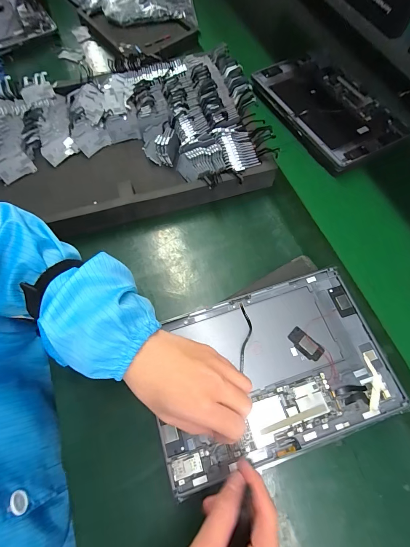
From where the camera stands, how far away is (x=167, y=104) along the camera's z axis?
43.8cm

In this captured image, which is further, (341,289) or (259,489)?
(341,289)

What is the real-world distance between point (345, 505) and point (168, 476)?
17.6 centimetres

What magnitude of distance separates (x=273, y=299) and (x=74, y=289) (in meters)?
0.22

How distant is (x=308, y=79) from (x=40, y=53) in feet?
1.80

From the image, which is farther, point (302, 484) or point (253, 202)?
point (253, 202)

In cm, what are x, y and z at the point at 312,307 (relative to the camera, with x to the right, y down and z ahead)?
(13.0, 4.1, 34.0)

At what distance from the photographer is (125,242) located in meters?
0.40

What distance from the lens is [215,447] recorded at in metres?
0.29

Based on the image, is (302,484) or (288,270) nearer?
(302,484)

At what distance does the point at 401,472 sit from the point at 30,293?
404 mm

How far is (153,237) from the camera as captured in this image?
15.82 inches

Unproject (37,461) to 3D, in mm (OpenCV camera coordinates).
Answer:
(-177, 198, 304)

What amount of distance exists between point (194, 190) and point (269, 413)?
28.8 cm

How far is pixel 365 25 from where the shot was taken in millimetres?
551

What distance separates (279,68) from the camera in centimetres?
51.4

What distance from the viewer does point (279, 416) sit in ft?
0.97

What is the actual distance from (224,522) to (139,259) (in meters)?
0.29

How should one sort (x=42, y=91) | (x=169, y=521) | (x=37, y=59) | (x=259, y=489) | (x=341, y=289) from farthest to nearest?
(x=37, y=59) > (x=42, y=91) > (x=341, y=289) > (x=169, y=521) > (x=259, y=489)

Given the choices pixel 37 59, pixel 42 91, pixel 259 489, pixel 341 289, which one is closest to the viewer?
pixel 259 489

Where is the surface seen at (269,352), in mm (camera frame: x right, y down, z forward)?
(74, 91, 324)

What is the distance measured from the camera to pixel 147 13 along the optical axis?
0.57 metres

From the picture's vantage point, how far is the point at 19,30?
23.26 inches
